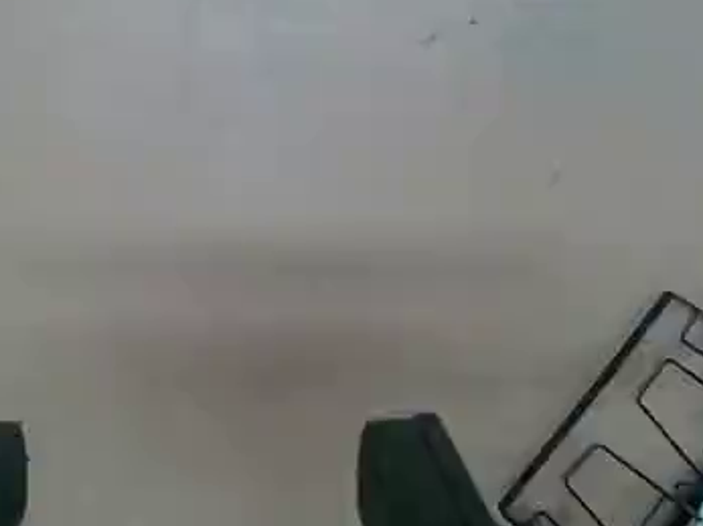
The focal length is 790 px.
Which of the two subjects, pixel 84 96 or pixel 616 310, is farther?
pixel 616 310

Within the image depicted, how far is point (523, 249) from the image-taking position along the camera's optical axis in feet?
2.09

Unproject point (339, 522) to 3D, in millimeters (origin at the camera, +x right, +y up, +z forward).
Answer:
(-12, -211, 664)

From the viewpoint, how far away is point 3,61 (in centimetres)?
55.2

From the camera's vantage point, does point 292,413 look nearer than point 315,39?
No

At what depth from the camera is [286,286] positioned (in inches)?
24.31

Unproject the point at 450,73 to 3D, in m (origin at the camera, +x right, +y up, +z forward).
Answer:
(0.075, 0.145, 0.601)

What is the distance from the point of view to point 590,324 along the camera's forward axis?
2.157ft

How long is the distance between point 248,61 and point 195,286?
17.9 centimetres

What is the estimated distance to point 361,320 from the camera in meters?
0.63

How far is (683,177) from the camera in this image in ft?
2.10

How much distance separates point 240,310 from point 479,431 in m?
0.22

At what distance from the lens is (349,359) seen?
63.7 cm

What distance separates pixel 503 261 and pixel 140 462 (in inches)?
12.98

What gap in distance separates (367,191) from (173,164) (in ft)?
0.50

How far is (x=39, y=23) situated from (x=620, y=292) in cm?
49.8

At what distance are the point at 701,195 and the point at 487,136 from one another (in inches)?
6.95

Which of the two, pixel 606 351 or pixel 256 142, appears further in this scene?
pixel 606 351

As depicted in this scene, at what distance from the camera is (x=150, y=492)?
63.7cm

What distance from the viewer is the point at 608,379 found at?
66.6 centimetres

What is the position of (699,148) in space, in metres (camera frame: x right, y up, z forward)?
(0.268, 0.090, 0.639)
